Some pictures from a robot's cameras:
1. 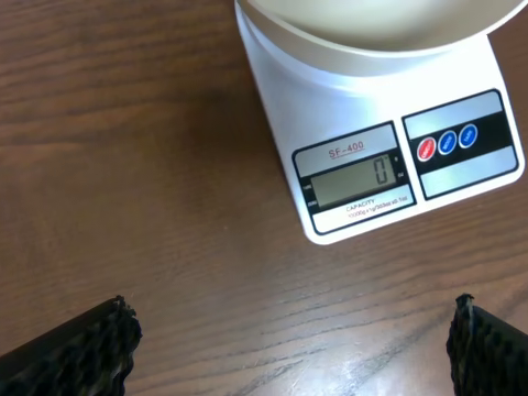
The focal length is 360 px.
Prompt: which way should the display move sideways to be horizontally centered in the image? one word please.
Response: Left.

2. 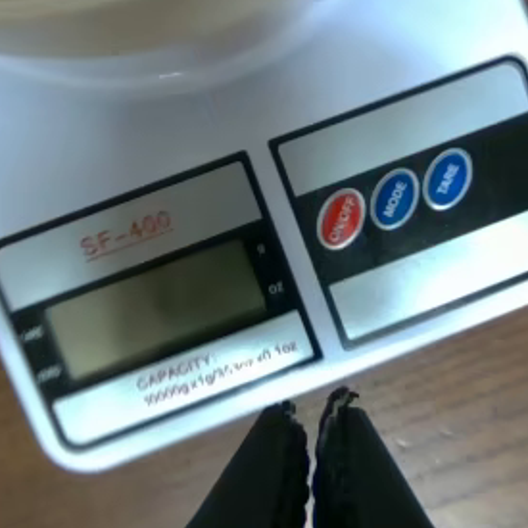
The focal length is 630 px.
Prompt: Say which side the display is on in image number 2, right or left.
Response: Left.

